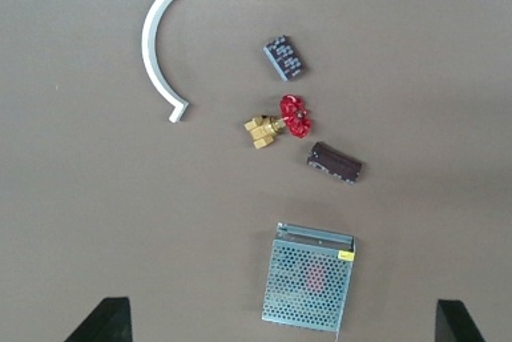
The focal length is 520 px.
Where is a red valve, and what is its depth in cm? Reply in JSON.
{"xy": [294, 115], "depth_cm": 58.4}
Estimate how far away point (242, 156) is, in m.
0.64
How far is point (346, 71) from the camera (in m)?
0.61
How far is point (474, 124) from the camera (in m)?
0.62
